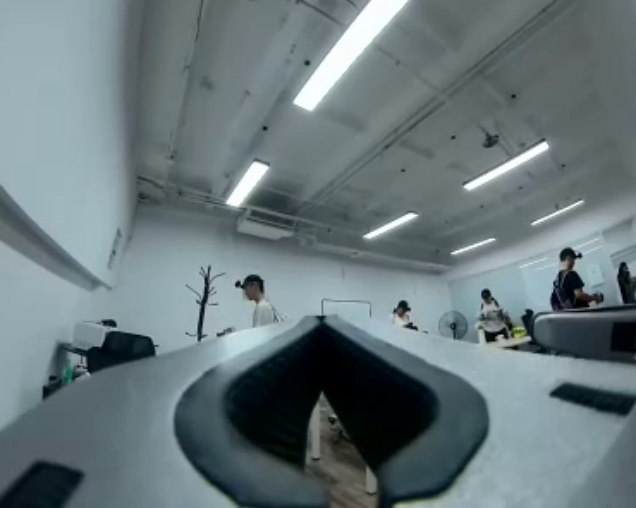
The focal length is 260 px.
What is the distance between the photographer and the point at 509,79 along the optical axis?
2331 millimetres

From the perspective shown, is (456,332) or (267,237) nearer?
(267,237)

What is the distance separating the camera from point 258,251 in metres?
5.198

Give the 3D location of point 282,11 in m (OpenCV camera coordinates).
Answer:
(-0.297, -1.973, 1.536)

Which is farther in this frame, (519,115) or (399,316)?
(399,316)

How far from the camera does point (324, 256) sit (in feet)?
19.767

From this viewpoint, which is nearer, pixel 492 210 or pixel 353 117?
pixel 353 117

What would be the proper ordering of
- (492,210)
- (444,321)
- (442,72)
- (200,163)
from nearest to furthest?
(442,72) → (200,163) → (492,210) → (444,321)

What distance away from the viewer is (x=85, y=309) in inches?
102.90

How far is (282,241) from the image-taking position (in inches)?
218.16

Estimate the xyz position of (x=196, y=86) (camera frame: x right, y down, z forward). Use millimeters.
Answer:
(-1303, -1708, 2205)

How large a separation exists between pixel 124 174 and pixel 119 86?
1.382 metres

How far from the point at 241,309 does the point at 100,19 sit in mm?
4574

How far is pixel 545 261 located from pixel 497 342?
3.718 metres

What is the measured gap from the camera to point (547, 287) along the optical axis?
547.6cm

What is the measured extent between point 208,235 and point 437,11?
4.822 metres

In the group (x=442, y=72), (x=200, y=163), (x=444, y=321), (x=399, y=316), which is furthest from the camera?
(x=444, y=321)

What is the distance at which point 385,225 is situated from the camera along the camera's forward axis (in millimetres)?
4879

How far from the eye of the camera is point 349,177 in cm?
401.6

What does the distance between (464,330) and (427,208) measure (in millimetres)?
3639

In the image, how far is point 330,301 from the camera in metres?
5.321

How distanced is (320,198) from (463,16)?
351.3 cm

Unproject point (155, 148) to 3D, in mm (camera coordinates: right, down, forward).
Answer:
(-2187, -1315, 2926)
